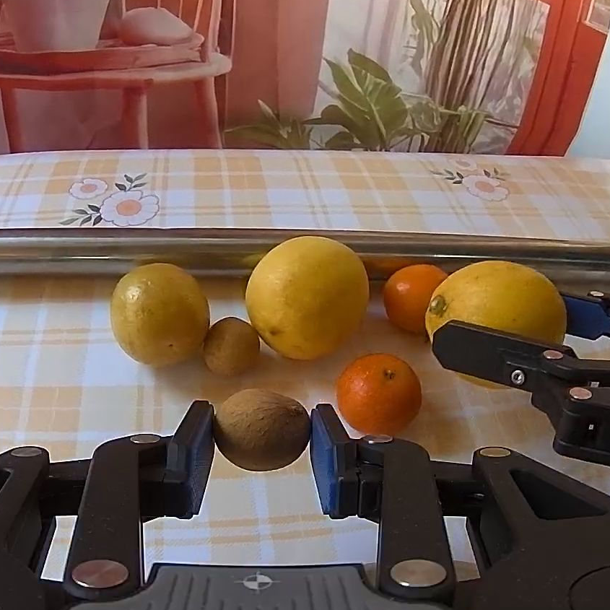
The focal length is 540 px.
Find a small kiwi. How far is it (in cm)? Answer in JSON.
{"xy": [262, 429], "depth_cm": 13.3}
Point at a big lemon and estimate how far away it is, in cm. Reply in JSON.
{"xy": [306, 295], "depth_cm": 23.3}
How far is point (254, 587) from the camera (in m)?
0.058
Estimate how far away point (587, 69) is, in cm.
59.4
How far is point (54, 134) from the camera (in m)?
0.683
